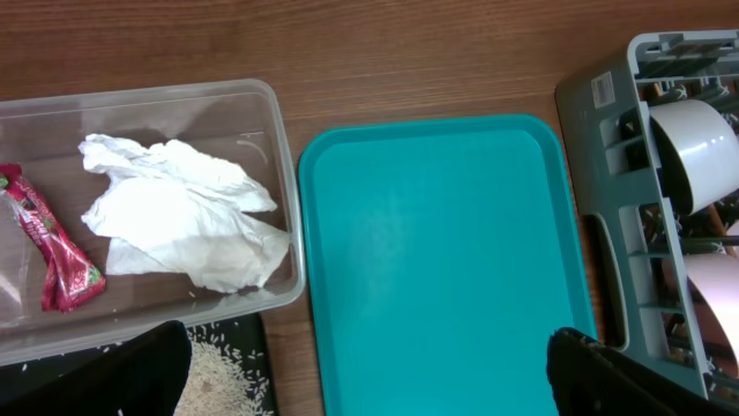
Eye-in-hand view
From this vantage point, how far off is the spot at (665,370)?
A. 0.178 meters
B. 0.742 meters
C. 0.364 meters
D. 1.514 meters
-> C.
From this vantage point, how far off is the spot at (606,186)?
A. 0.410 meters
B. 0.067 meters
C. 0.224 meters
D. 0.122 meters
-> A.
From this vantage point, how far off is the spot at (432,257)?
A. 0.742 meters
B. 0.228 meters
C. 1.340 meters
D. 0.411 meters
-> D.
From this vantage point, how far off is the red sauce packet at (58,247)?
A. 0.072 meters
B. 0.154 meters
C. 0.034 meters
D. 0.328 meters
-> D.
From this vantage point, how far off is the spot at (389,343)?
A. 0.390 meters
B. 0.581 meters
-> A.
